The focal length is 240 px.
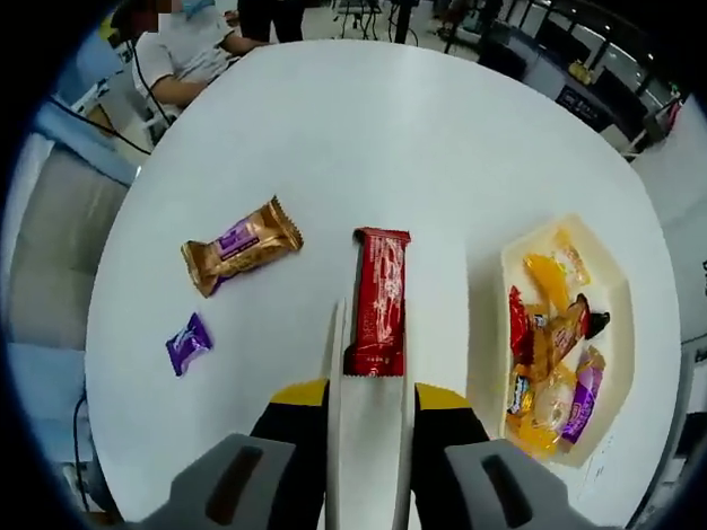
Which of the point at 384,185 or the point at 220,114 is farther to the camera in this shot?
the point at 220,114

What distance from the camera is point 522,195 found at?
0.181m

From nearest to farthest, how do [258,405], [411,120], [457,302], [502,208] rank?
[258,405] < [457,302] < [502,208] < [411,120]

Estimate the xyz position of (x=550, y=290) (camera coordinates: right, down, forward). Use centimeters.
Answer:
(14.3, 1.7, 13.0)

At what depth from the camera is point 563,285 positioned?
12.4 cm

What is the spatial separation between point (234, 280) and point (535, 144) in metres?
0.370

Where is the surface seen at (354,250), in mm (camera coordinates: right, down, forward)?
(0, -9, 156)

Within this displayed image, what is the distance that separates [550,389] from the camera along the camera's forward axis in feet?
0.326

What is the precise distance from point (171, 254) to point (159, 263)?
0.015m

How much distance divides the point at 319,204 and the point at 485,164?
163mm

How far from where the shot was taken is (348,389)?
0.414ft

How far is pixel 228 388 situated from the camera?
123 millimetres

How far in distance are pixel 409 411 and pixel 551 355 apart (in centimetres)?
11.0

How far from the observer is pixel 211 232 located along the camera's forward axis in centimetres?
16.1

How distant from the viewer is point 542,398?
9.9 cm

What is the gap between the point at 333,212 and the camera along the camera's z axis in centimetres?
16.7

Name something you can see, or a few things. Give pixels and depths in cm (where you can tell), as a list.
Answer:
- cream container [610, 353]
- person [182, 40]
- small purple candy [189, 343]: 12.6 cm
- brown-wrapped snack [241, 245]: 13.5 cm
- white table [363, 130]: 20.0 cm
- red snack bar [381, 300]: 12.8 cm

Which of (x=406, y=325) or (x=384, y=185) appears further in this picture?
(x=384, y=185)
